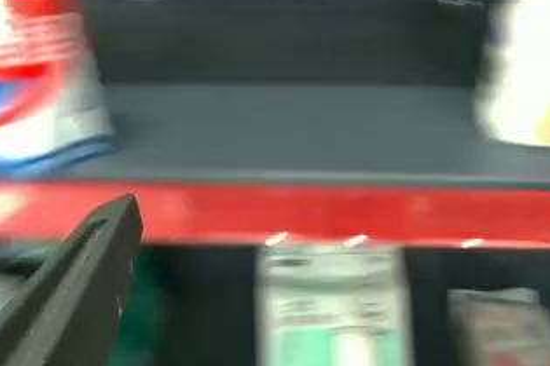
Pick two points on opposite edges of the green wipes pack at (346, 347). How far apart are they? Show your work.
Real size ≈ 18.1 cm
Edge pixels: (261, 349), (410, 347)
Size in the image = √((410 - 261)² + (349 - 347)²) = 149 px
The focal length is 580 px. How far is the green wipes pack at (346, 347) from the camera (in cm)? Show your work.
Distance = focal length · real size / size in the image = 580 · 18.1 / 149 = 70.5 cm
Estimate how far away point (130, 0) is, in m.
0.641
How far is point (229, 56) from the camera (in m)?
0.551
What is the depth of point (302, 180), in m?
0.406
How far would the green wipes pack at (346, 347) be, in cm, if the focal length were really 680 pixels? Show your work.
Distance = focal length · real size / size in the image = 680 · 18.1 / 149 = 82.6 cm
